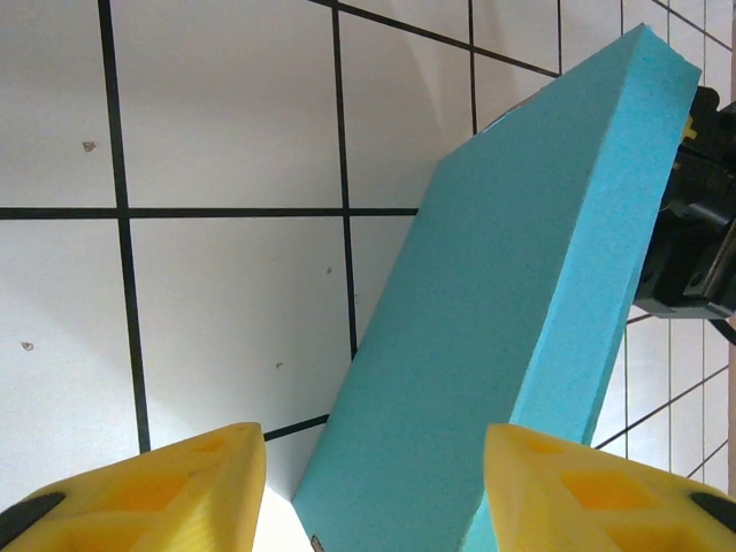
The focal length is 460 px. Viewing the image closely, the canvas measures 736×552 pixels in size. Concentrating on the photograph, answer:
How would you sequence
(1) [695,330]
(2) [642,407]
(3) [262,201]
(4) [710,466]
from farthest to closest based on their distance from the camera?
(4) [710,466]
(1) [695,330]
(2) [642,407]
(3) [262,201]

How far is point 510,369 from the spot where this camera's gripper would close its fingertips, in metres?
0.04

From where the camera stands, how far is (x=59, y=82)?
6.07 inches

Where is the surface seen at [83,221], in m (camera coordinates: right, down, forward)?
(-0.100, -0.020, 0.160)

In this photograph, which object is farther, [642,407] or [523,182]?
[642,407]

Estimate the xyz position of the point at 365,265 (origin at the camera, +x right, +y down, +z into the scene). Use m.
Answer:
(0.000, -0.007, 0.234)

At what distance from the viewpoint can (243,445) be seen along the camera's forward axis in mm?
80

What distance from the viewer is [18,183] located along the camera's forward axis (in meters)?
0.15

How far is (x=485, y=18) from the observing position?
0.28m

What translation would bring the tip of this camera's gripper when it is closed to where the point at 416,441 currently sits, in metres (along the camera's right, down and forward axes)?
(0.015, 0.017, 0.050)

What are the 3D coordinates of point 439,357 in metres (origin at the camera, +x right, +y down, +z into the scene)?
(0.025, 0.027, 0.156)

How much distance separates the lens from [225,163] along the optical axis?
0.622 ft

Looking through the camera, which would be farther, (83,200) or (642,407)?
(642,407)

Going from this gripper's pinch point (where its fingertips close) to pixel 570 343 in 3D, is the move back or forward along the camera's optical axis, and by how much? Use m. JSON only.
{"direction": "forward", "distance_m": 0.023}

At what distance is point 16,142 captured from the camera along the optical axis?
0.15m

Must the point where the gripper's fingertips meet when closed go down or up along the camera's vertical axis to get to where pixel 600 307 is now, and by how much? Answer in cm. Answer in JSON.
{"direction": "up", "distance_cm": 2.6}

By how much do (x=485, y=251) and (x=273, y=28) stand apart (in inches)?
5.40

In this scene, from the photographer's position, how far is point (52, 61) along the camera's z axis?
0.502 ft

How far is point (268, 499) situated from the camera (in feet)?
0.67

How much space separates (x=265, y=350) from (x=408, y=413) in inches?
3.01

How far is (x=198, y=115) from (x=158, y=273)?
0.214 ft

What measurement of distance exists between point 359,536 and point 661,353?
1.431 ft

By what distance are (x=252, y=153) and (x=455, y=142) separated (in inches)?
5.13

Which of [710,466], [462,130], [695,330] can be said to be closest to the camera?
[462,130]

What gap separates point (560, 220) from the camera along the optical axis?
13.1cm

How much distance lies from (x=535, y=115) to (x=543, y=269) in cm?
8.0
